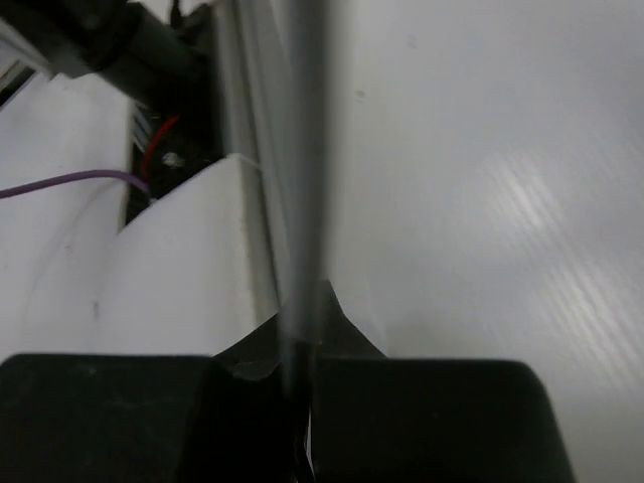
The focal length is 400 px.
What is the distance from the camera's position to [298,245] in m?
0.223

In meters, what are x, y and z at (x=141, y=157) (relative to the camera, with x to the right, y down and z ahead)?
(-0.165, -0.071, 0.342)

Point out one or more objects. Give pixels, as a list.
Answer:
- cable (302,151)

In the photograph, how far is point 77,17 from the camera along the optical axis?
0.231 metres

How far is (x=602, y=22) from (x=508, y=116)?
55mm

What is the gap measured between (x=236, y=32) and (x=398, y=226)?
266 mm

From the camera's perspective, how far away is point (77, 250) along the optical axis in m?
0.342

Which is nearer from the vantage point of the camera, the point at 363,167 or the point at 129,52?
the point at 363,167

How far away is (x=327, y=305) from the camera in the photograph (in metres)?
0.115

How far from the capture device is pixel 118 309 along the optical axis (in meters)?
0.275

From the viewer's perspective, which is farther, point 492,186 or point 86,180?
point 86,180

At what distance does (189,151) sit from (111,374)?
0.940 feet

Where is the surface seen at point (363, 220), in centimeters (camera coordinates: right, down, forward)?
(1.6, -0.9, 19.9)

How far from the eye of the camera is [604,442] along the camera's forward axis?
12.1 centimetres

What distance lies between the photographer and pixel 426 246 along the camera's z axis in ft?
0.579

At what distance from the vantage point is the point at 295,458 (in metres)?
0.070

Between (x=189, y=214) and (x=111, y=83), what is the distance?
116 millimetres

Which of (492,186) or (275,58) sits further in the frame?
(275,58)
